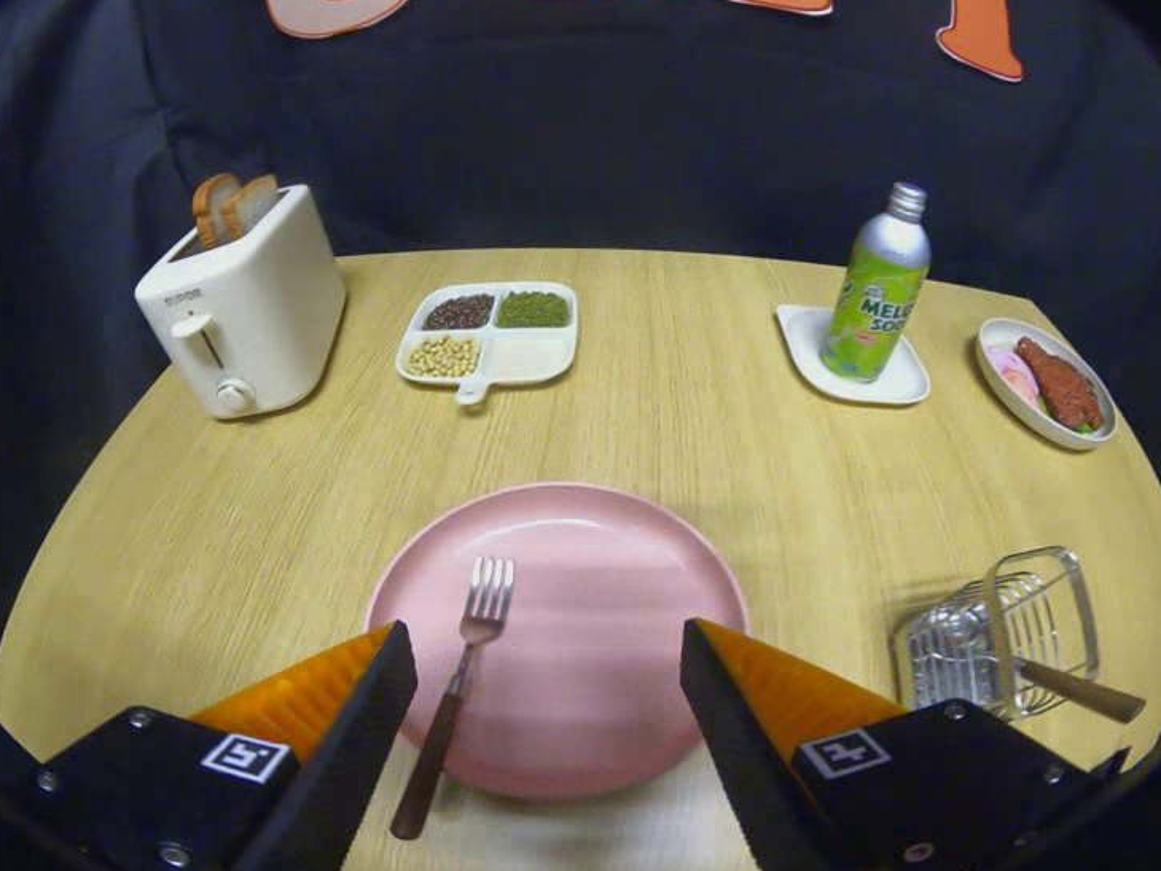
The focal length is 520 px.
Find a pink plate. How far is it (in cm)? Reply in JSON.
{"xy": [599, 629], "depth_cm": 26.5}
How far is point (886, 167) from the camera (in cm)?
49.9
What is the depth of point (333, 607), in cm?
28.7
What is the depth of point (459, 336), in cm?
45.5
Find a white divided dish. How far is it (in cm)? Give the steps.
Position in the image: (491, 335)
Edges: (399, 348), (577, 338)
Size in pixels = √((577 - 399)² + (348 - 338)²) = 178 px
True size ≈ 15.9 cm
Depth = focal length · true size / size in pixels = 520 · 15.9 / 178 = 46.4 cm
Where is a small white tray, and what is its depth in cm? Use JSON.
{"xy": [900, 384], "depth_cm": 38.8}
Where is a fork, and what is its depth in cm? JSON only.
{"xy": [457, 685], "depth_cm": 23.7}
